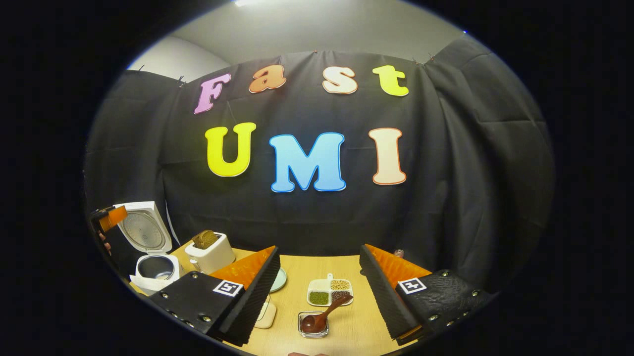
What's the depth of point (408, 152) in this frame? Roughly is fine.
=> 67 centimeters
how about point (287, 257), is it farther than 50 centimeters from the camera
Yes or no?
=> Yes
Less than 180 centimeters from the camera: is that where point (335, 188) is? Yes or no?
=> Yes
